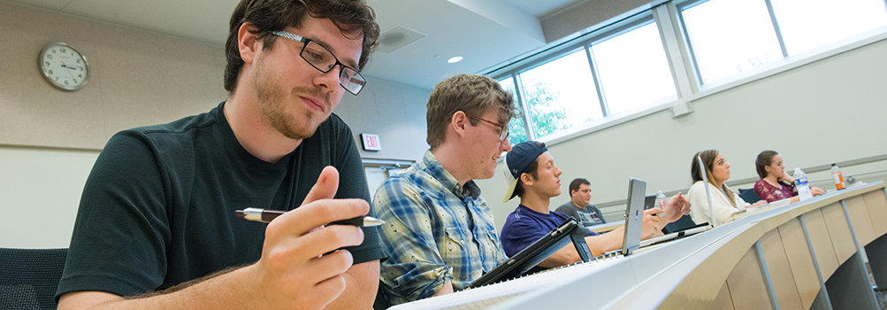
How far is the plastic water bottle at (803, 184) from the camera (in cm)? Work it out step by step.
Endpoints: (796, 168), (807, 199)
Real size: about 22.0 cm
Size in pixels = sqrt((807 - 796)^2 + (199 - 168)^2) = 33 px
Focal length: about 490 px
Depth = focal length * real size / size in pixels = 490 * 22.0 / 33 = 326.7 cm
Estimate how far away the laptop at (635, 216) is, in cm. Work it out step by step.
Endpoints: (638, 178), (631, 254)
Real size: about 18.7 cm
Size in pixels = sqrt((638 - 631)^2 + (254 - 178)^2) = 76 px
Depth = focal length * real size / size in pixels = 490 * 18.7 / 76 = 120.6 cm
